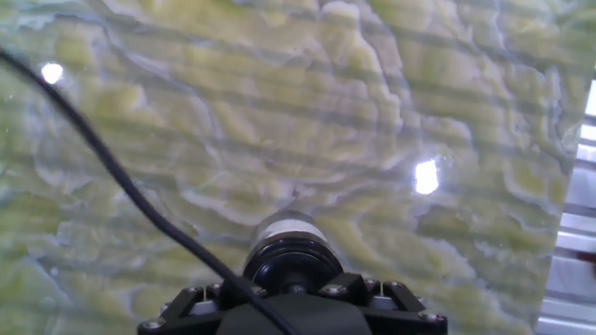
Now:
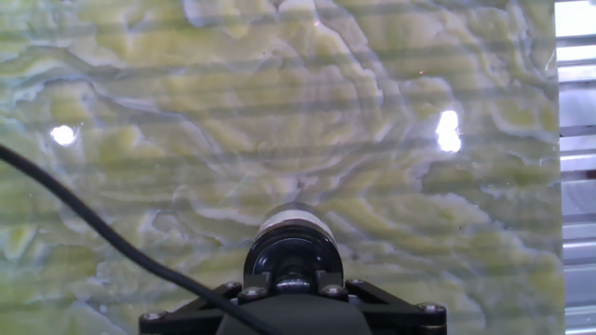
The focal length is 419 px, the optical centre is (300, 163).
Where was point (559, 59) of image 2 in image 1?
[581, 135]
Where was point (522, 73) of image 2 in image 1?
[544, 140]
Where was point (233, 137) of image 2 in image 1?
[240, 126]
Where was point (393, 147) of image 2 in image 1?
[399, 179]
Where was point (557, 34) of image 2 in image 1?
[586, 111]
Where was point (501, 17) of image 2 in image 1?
[538, 79]
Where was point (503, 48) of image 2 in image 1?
[532, 111]
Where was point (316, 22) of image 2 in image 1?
[356, 33]
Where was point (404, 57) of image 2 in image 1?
[434, 92]
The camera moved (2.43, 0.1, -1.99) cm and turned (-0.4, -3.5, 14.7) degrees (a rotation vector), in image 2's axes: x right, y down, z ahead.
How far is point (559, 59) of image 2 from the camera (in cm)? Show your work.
Same point in image 1: (581, 135)
Lens distortion: small
With the camera's turn undone = (581, 135) rotated by (0.4, 3.5, -14.7) degrees = (602, 54)
Parallax in x = 602 - 559 = 43 px
Pixels from centre = 602 - 300 = 302 px
Depth = (focal length × move right - pixels from centre × move ahead) / parallax = (419 × 2.43 - 302 × (-1.99)) / 43 = (1018.17 - (-600.98)) / 43 = 1619.15 / 43 = 37.7 cm
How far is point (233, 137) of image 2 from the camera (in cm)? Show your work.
Same point in image 1: (240, 126)
Lens distortion: small
With the camera's turn undone = (240, 126) rotated by (0.4, 3.5, -14.7) degrees = (258, 136)
Parallax in x = 258 - 233 = 25 px
Pixels from centre = 258 - 300 = -42 px
Depth = (focal length × move right - pixels from centre × move ahead) / parallax = (419 × 2.43 - (-42) × (-1.99)) / 25 = (1018.17 - 83.58) / 25 = 934.59 / 25 = 37.4 cm
